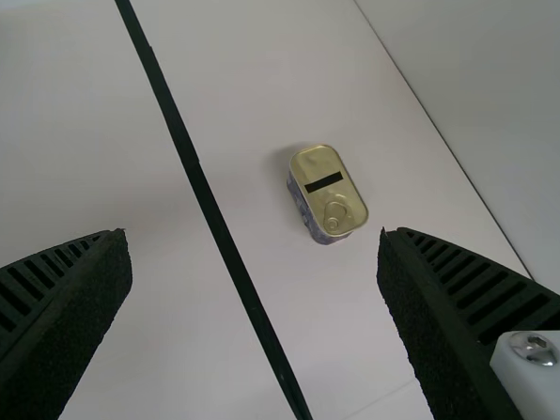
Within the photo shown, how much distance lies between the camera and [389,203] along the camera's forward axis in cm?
44.0

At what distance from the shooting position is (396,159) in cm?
46.1

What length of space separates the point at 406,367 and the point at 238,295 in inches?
7.48

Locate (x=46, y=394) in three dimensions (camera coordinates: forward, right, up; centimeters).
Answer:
(7.1, -4.6, -3.6)

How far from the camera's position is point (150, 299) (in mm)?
372

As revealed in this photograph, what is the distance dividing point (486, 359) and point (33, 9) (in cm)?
61.0

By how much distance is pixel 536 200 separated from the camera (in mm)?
388

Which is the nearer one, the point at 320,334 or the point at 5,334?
the point at 5,334

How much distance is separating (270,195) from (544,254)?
0.310 meters

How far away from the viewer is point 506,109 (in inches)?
15.11

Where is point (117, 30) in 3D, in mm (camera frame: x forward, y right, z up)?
(477, -210, 232)

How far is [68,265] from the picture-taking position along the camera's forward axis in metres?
0.094

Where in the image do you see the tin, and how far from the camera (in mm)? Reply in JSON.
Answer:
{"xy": [328, 192], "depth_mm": 385}

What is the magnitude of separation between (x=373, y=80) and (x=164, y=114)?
0.906 ft

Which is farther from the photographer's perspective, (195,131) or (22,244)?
(195,131)

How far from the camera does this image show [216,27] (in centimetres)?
49.7

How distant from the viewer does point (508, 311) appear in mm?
73
